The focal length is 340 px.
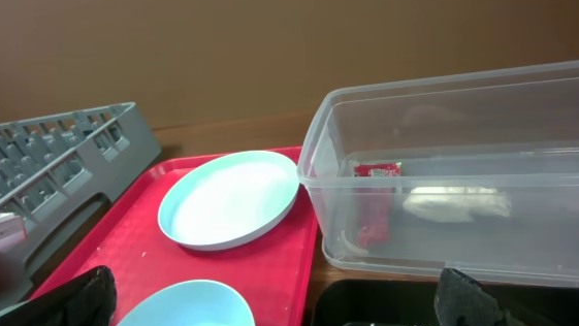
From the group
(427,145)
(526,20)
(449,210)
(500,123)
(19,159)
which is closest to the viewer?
(449,210)

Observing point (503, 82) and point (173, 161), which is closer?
point (503, 82)

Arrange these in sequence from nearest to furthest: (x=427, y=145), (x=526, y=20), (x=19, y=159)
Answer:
1. (x=427, y=145)
2. (x=526, y=20)
3. (x=19, y=159)

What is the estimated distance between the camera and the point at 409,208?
25.0 centimetres

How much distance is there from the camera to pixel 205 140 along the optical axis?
2.004ft

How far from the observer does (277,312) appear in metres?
0.283

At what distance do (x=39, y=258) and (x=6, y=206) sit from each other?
7.5 cm

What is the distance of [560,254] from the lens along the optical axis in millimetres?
240

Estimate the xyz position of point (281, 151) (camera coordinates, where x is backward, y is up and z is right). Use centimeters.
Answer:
(-48.7, 1.7, -1.3)

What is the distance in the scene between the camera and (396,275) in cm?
28.6

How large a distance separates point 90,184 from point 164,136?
22.9 cm

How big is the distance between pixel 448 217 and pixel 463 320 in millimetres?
176

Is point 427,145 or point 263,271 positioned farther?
point 427,145

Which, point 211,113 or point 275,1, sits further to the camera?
point 211,113

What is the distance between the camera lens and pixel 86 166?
0.460m

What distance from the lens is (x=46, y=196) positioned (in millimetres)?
410

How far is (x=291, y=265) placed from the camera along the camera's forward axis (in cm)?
32.1

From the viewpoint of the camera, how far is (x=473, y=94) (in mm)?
354

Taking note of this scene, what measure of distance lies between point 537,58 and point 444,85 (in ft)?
0.867

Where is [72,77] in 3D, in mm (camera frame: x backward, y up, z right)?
(-686, 181, -461)

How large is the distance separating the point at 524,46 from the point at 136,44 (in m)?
0.648

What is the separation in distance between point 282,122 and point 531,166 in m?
0.371

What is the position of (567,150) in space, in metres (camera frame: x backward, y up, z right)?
(-0.363, 0.014, 0.293)
